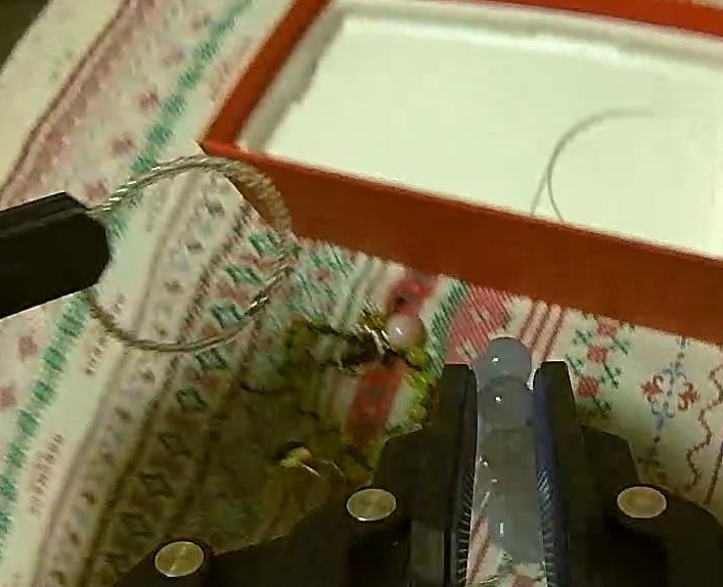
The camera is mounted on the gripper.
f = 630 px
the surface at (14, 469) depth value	0.257 metres.
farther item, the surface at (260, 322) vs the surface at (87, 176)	The surface at (87, 176).
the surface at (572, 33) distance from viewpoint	0.192 metres.
